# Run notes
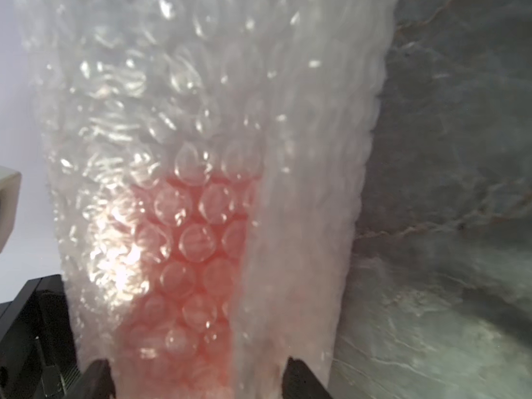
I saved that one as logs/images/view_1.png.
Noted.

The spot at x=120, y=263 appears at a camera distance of 86 millimetres.
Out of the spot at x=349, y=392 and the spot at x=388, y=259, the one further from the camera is the spot at x=349, y=392.
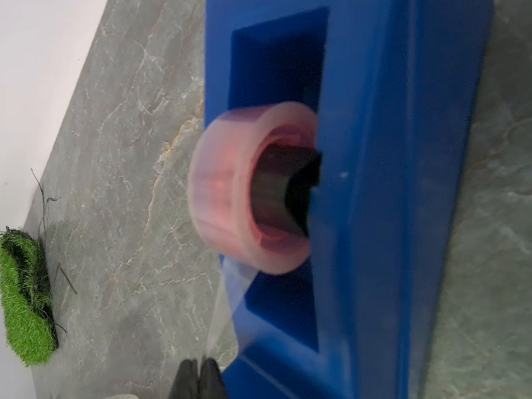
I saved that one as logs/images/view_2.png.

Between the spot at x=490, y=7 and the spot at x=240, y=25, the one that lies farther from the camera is the spot at x=490, y=7.
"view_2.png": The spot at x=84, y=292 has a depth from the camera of 375 millimetres.
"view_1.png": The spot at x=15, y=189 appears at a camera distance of 109 millimetres.
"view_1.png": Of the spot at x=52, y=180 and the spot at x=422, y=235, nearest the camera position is the spot at x=52, y=180.
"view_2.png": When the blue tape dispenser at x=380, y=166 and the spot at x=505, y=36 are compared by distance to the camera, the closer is the blue tape dispenser at x=380, y=166.
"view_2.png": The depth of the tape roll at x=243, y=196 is 84 millimetres.
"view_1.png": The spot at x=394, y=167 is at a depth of 123 millimetres.
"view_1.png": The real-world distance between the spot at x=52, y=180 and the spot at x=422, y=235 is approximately 116 millimetres.
